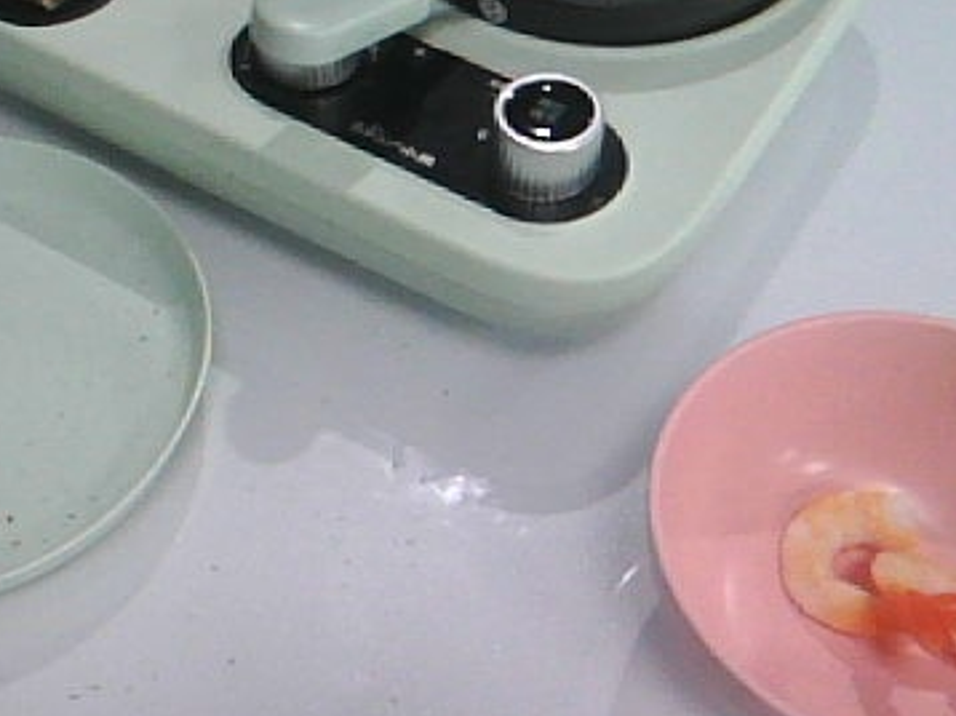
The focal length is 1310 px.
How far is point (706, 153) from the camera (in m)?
0.398
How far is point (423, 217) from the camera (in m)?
0.387
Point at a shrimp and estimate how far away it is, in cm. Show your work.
Position in the image: (861, 573)
Opposite edges: (809, 502), (948, 661)
Apparent size = sqrt((948 - 809)^2 + (661 - 502)^2) = 211 px
Actual size: about 5.7 cm
Distance from the camera = focal length * actual size / apparent size = 1310 * 5.7 / 211 = 35.4 cm
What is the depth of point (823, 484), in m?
0.385
